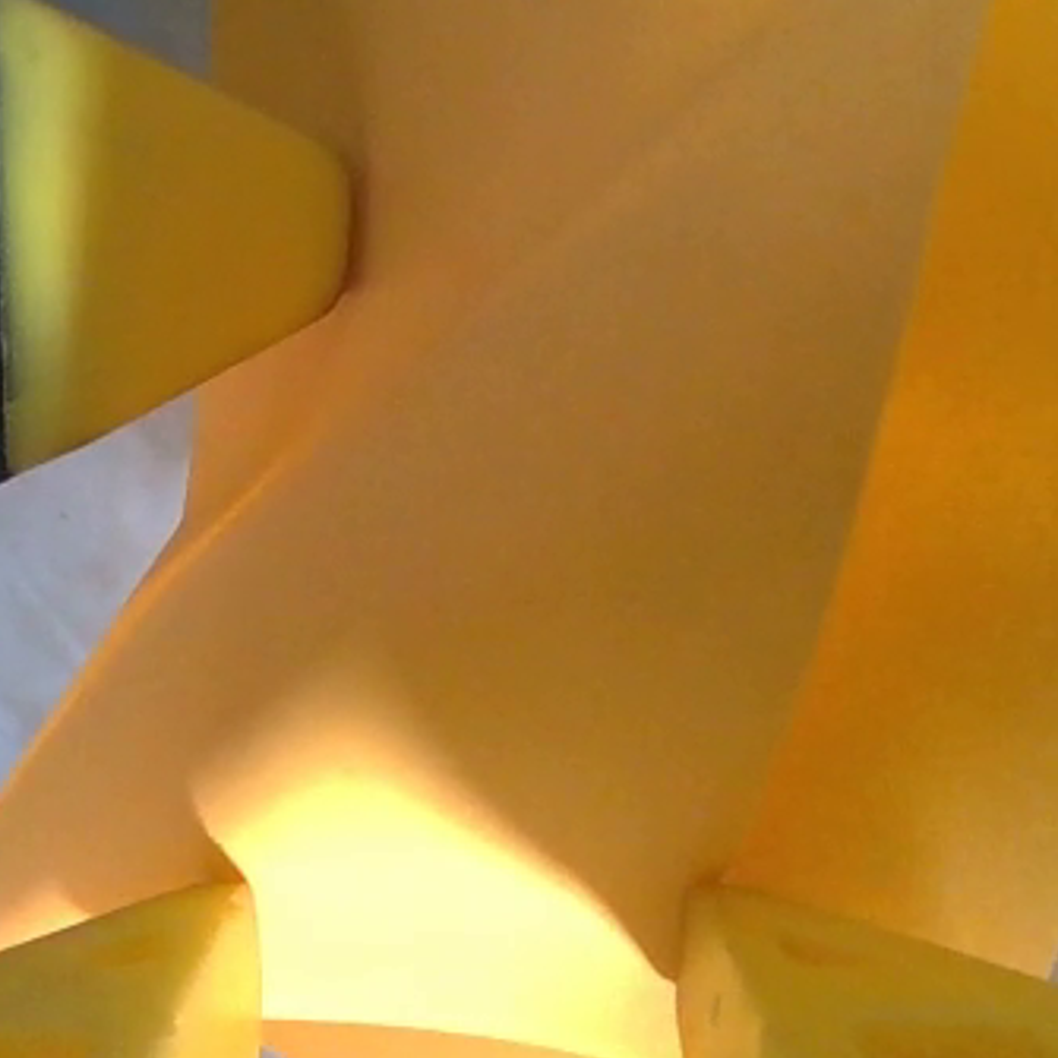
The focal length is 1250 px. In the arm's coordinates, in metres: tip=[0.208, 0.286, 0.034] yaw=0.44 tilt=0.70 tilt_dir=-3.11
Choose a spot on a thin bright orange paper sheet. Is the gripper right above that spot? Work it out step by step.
Thin bright orange paper sheet: pixel (832, 99)
Spot straight below the gripper: (554, 886)
Gap right in the picture ≈ 0.016 m
Gap up in the picture ≈ 0.062 m
Picture right, in the arm's axes = (cos(yaw), sin(yaw)) = (cos(0.44), sin(0.44)) = (0.905, 0.426)
Picture up, in the arm's axes = (-sin(yaw), cos(yaw)) = (-0.426, 0.905)
Move = gap right × picture right + gap up × picture up = 0.016 × (0.905, 0.426) + 0.062 × (-0.426, 0.905) = (-0.012, 0.063) m
New position = tip + move = (0.208, 0.286) + (-0.012, 0.063) = (0.196, 0.349) m
Distance to move = √((-0.012)² + 0.063²) = 0.064 m
Lined up (within 0.02 m)? 0.064 ≥ 0.02, so no
